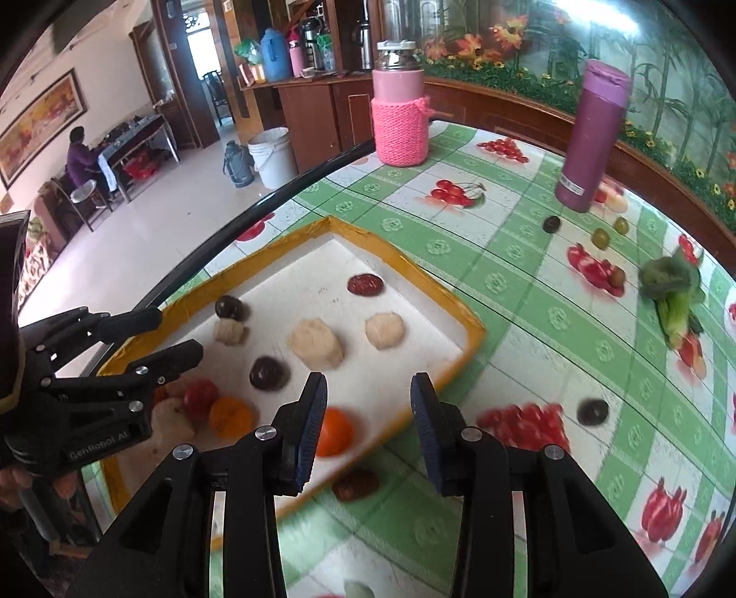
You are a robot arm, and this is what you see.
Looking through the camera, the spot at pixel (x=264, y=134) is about 1592 millimetres away.
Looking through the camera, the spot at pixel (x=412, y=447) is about 170 millimetres away.
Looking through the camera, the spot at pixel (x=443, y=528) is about 134 millimetres away.
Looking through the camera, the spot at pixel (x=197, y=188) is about 2016 millimetres away.
